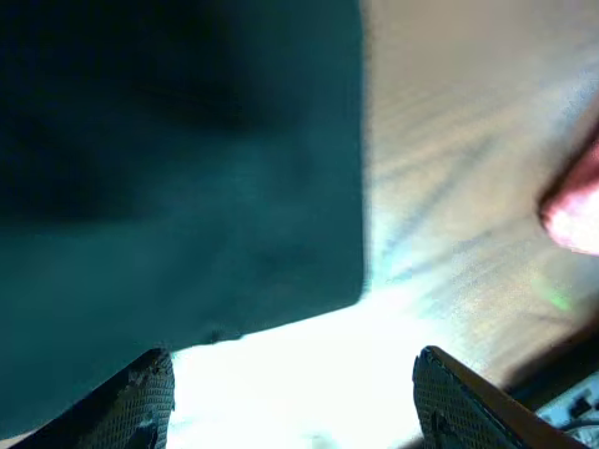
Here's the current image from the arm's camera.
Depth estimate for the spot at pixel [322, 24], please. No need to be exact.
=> about 0.19 metres
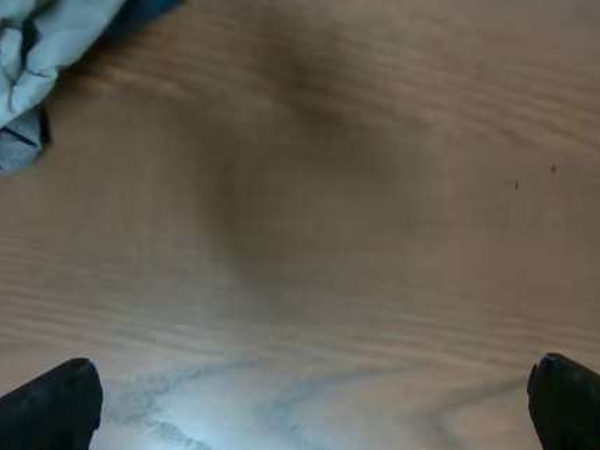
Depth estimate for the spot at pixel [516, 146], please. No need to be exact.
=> about 0.37 metres
